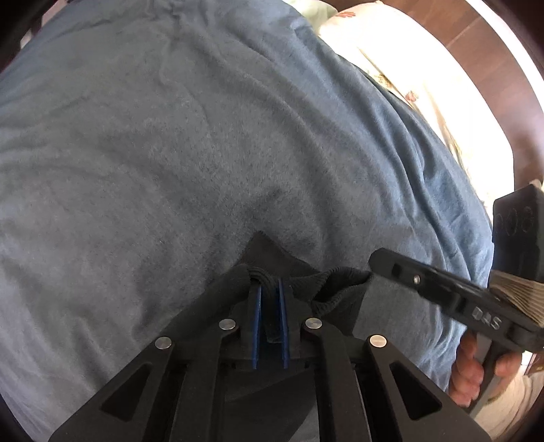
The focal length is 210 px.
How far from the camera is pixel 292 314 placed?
3.22 inches

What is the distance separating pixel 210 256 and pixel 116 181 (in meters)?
0.107

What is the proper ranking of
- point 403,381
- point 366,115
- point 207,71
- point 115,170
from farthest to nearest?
point 366,115 > point 207,71 > point 115,170 > point 403,381

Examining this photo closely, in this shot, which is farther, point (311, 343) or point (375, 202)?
point (375, 202)

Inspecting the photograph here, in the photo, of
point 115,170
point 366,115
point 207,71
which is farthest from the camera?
point 366,115

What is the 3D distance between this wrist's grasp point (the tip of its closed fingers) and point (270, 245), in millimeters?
37

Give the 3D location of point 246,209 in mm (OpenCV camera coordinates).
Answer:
(-18, -17, 162)

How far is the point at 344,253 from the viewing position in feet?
0.598

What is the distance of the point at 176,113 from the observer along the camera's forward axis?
0.535ft

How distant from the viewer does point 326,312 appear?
12.9 centimetres

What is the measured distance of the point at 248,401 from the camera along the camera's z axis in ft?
0.367

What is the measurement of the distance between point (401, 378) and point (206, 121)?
0.718ft

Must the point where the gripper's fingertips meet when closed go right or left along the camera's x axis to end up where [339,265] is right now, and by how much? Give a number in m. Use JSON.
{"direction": "right", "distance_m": 0.062}

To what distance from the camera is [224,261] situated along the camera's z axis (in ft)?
0.501

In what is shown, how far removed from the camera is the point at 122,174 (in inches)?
5.61

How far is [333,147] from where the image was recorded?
20.0 centimetres

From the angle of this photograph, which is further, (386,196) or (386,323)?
(386,196)

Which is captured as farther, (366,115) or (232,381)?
(366,115)

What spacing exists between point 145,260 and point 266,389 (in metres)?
0.130

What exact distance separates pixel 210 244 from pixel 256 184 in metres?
0.061

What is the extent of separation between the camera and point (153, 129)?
15.6 centimetres

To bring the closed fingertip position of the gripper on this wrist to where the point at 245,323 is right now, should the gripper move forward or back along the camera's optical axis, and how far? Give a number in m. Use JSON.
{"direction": "back", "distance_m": 0.052}

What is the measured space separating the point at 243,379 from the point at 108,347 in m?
0.109

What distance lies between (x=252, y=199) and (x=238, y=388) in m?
0.145

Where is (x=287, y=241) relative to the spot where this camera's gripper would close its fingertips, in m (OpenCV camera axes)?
(0.014, -0.026, 0.036)

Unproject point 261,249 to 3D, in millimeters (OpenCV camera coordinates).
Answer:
(-7, 14, 157)

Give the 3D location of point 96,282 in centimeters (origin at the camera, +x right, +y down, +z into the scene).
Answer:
(-13.5, 4.0, 11.8)
